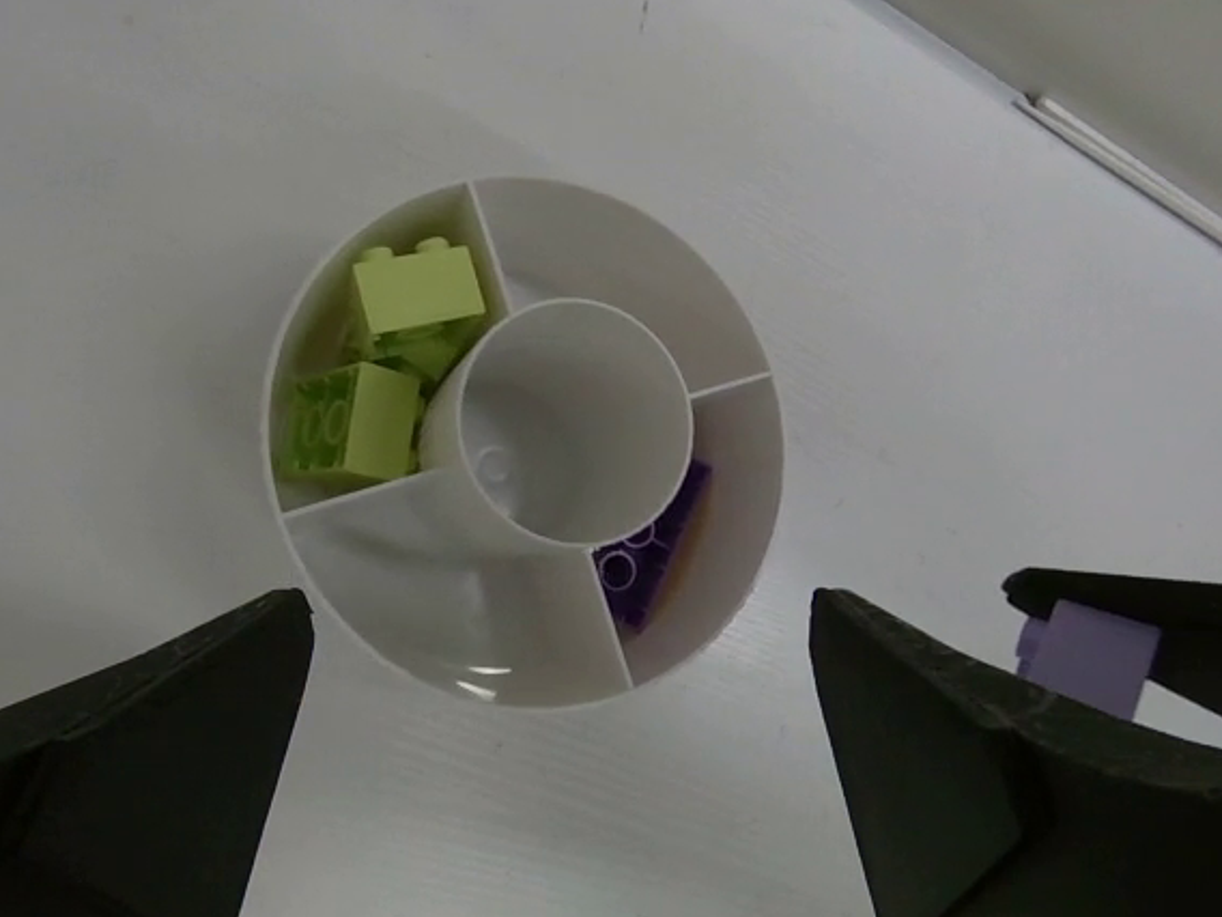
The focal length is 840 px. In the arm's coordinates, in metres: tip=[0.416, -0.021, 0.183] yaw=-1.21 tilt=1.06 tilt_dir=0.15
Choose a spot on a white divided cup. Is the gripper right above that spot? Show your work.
White divided cup: at (560, 427)
Spot straight below the gripper: (422, 617)
Gap right in the picture ≈ 0.042 m
Gap up in the picture ≈ 0.063 m
Picture right, in the arm's axes = (cos(yaw), sin(yaw)) = (cos(-1.21), sin(-1.21)) = (0.353, -0.936)
Picture up, in the arm's axes = (-sin(yaw), cos(yaw)) = (0.936, 0.353)
Move = gap right × picture right + gap up × picture up = 0.042 × (0.353, -0.936) + 0.063 × (0.936, 0.353) = (0.074, -0.017) m
Target = tip + move = (0.416, -0.021) + (0.074, -0.017) = (0.490, -0.038) m
Length of the move = √(0.074² + (-0.017)²) = 0.076 m
Lined up (within 0.02 m)? 0.076 ≥ 0.02, so no
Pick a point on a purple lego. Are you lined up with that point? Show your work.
Purple lego: at (1093, 655)
Spot straight below the gripper: (422, 617)
Gap right in the picture ≈ 0.107 m
Gap up in the picture ≈ -0.011 m
Picture right, in the arm's axes = (cos(yaw), sin(yaw)) = (cos(-1.21), sin(-1.21)) = (0.353, -0.936)
Picture up, in the arm's axes = (-sin(yaw), cos(yaw)) = (0.936, 0.353)
Move = gap right × picture right + gap up × picture up = 0.107 × (0.353, -0.936) + (-0.011) × (0.936, 0.353) = (0.027, -0.104) m
Target = tip + move = (0.416, -0.021) + (0.027, -0.104) = (0.443, -0.125) m
Length of the move = √(0.027² + (-0.104)²) = 0.107 m
Lined up (within 0.02 m)? 0.107 ≥ 0.02, so no
